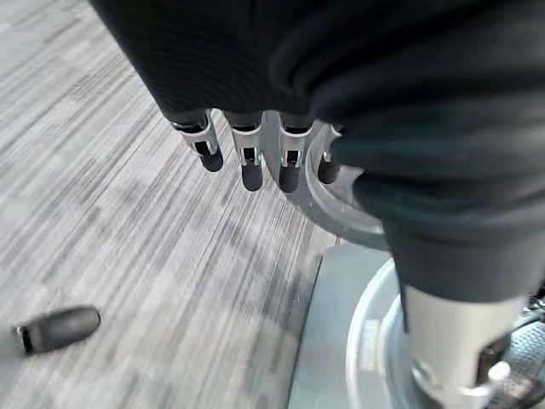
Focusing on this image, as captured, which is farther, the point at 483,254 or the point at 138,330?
the point at 138,330

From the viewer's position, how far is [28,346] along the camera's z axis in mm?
442

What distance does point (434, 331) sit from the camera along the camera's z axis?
0.274ft

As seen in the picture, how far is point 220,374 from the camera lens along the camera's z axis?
1.884ft

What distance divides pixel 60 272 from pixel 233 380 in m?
0.41

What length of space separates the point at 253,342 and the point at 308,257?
27.3 cm

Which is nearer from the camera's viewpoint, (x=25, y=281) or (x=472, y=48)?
(x=472, y=48)

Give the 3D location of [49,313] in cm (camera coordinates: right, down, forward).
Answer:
(-39.9, 16.4, 46.6)

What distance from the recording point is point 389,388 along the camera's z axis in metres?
0.44

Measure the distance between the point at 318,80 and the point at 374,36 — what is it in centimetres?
1.6

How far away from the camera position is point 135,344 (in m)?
0.52

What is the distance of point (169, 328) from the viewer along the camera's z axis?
553 millimetres

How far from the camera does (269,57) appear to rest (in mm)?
64

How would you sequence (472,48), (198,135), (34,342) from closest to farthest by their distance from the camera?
1. (472,48)
2. (198,135)
3. (34,342)

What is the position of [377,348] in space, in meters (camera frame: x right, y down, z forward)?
(0.180, 0.234, 0.486)

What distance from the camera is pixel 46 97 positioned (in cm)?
55.7

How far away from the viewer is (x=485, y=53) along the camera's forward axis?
4.3cm

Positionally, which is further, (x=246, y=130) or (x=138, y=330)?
(x=138, y=330)

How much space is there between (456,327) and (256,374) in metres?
0.63

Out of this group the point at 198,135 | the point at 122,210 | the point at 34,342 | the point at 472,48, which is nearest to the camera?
the point at 472,48

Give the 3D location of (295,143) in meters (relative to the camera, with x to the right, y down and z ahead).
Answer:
(0.010, -0.042, 0.147)

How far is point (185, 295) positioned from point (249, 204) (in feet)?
0.91

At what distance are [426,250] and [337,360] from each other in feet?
1.80
